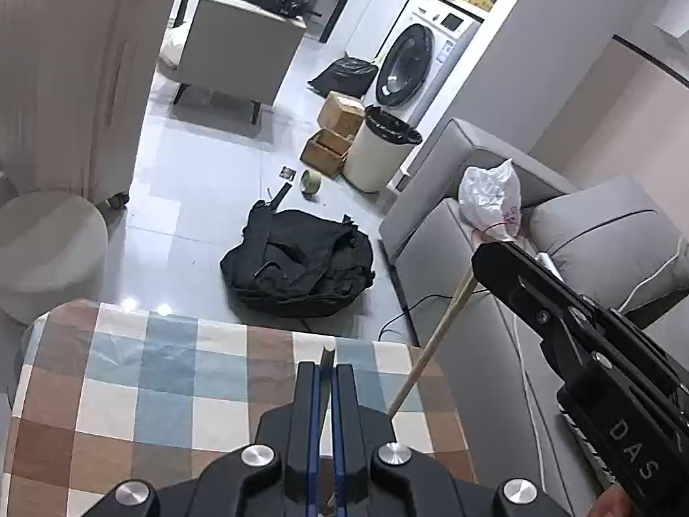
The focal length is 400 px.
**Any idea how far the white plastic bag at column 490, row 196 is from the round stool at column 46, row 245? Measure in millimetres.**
1006 mm

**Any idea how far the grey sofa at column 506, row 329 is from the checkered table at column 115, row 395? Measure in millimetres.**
729 mm

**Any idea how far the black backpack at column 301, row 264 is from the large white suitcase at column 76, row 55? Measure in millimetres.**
726 mm

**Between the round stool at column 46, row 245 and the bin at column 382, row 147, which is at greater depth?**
the bin

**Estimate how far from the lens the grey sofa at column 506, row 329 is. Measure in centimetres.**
77.9 cm

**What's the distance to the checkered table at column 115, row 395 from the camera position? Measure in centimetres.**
37.5 cm

